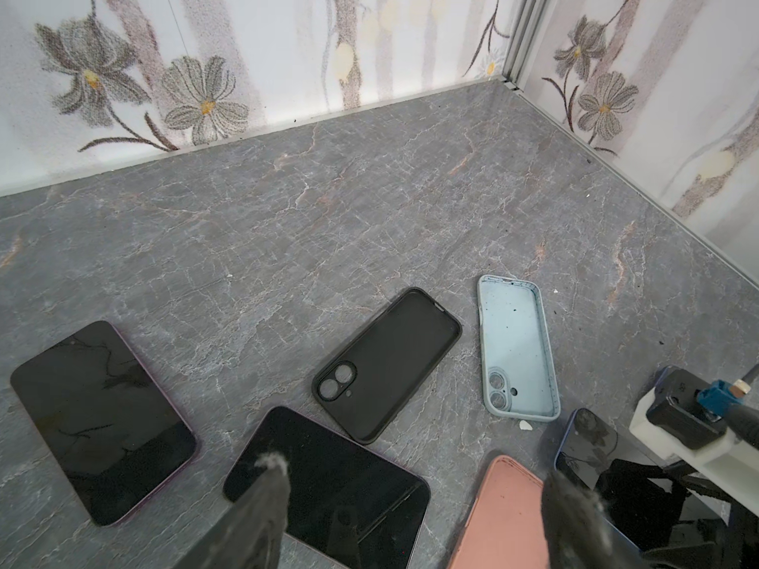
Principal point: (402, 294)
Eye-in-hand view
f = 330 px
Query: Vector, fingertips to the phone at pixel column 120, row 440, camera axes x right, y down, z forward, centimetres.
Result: [-21.9, 5.1, 15.4]
